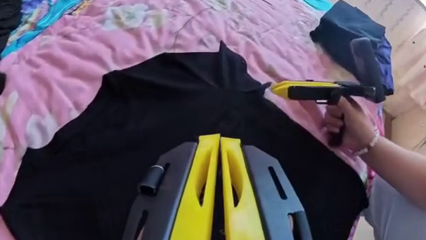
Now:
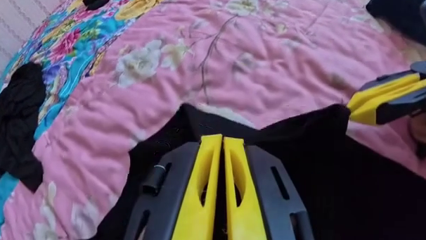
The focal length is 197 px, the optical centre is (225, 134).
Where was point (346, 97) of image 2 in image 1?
[274, 81]
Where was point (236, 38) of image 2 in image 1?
[207, 22]
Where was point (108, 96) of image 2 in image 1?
[91, 32]
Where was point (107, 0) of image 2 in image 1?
out of view
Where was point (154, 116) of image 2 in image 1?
[129, 57]
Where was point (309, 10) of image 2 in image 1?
[266, 23]
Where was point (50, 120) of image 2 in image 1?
[22, 42]
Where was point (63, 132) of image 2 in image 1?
[36, 53]
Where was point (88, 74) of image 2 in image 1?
[71, 13]
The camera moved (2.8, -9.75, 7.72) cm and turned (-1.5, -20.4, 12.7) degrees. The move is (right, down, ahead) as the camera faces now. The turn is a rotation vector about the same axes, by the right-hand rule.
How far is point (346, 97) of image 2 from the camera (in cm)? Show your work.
In image 1: (274, 81)
Lens distortion: too large to triangulate
Depth ≈ 24.8 cm
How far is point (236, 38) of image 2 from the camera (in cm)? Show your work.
In image 1: (207, 22)
Lens distortion: too large to triangulate
Depth ≈ 33.5 cm
